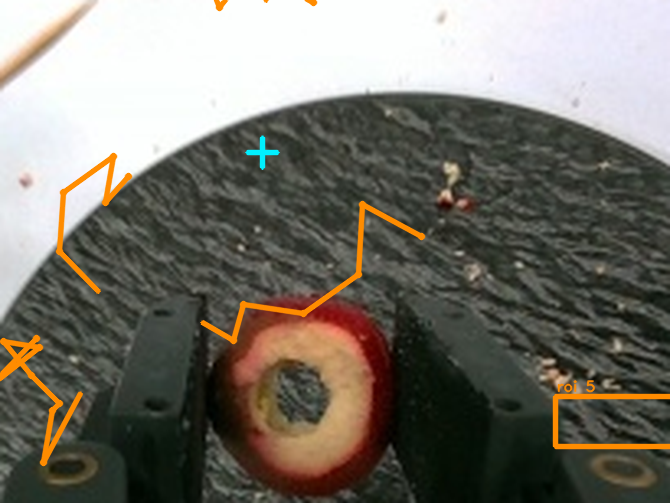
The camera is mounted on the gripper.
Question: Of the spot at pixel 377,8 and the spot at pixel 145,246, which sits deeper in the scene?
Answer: the spot at pixel 377,8

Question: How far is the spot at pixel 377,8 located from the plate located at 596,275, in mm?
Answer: 113 millimetres

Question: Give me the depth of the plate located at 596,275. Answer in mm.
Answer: 171 millimetres

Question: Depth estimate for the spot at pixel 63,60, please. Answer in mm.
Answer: 252 millimetres

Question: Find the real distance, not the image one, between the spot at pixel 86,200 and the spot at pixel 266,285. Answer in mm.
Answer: 77 millimetres

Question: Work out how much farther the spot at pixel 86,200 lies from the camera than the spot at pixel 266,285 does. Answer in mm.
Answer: 37 millimetres

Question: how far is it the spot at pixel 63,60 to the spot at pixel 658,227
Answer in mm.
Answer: 200 millimetres

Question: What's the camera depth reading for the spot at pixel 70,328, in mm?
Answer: 186 millimetres

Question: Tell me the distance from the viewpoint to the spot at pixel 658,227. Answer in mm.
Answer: 168 millimetres

